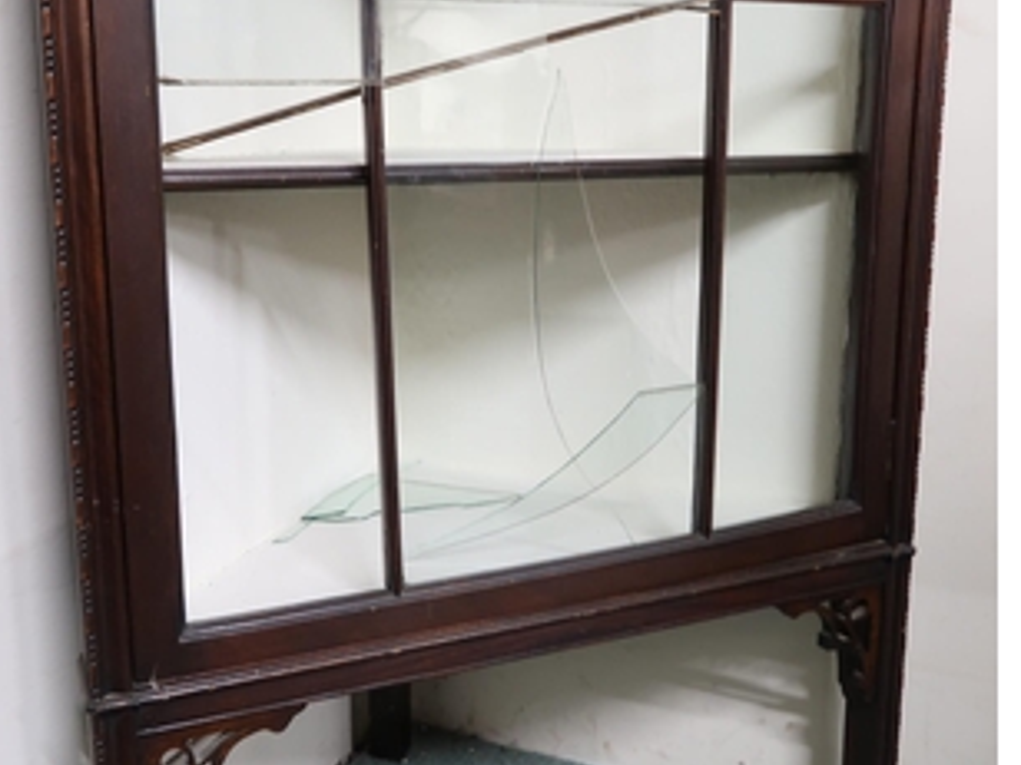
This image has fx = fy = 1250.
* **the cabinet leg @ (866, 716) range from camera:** 97.6 cm
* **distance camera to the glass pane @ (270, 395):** 91.6 cm
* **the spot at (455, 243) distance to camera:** 86.2 cm
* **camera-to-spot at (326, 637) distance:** 77.8 cm
